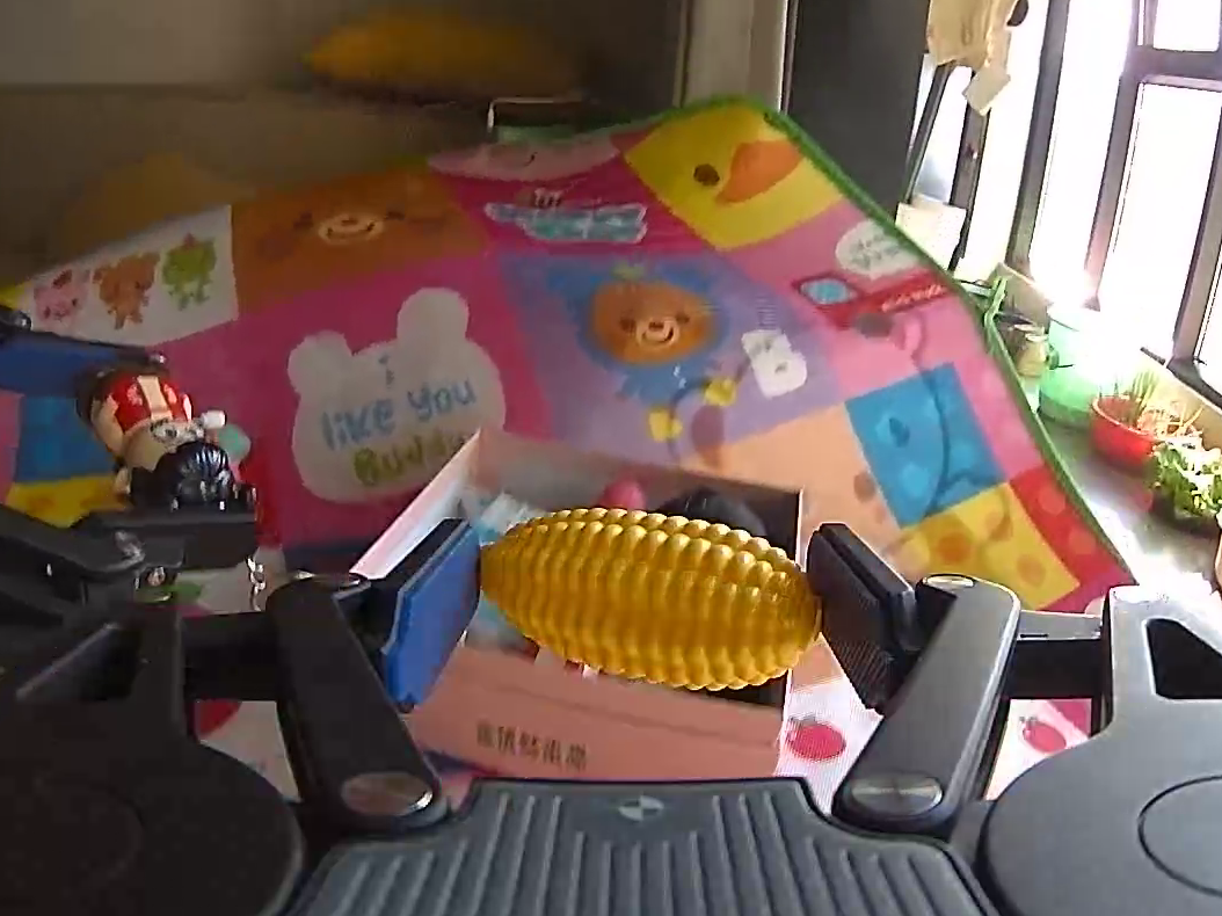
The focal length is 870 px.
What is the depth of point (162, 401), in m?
0.195
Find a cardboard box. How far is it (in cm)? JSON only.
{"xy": [501, 711], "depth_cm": 32.9}
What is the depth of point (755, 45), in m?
0.806
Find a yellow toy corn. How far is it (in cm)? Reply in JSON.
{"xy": [675, 602], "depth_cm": 11.5}
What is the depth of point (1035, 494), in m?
0.582
